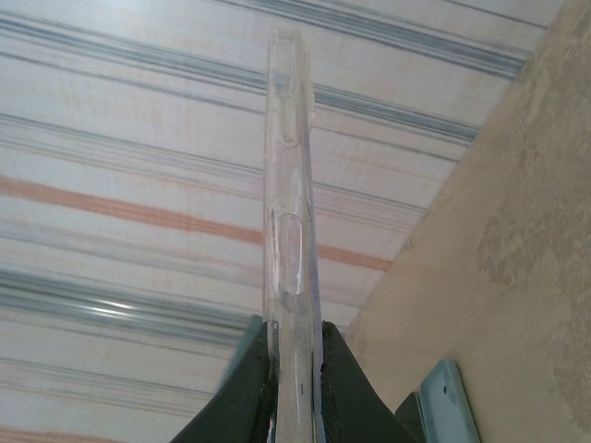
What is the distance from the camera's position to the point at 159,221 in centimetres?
59.9

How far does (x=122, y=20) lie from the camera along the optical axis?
1.243 feet

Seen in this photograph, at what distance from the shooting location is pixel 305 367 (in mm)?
80

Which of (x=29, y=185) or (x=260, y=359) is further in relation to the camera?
(x=29, y=185)

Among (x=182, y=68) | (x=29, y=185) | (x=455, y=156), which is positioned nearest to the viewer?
(x=182, y=68)

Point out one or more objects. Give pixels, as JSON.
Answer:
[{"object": "case", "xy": [289, 232]}]

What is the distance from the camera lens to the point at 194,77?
41.6 cm

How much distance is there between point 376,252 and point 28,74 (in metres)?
0.537

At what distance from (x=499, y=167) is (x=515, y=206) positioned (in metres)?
0.056

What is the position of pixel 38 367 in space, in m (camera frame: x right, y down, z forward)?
(-0.484, 0.282, 0.685)

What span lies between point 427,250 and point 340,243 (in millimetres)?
146

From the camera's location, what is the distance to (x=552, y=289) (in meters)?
0.276

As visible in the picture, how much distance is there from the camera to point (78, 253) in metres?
0.685

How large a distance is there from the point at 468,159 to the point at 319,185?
0.193 m

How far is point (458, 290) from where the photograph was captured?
1.320 ft

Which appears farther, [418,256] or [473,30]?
[418,256]

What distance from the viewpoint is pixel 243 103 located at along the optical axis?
0.435 metres

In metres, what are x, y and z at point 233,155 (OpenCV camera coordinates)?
(-0.081, -0.086, 0.491)
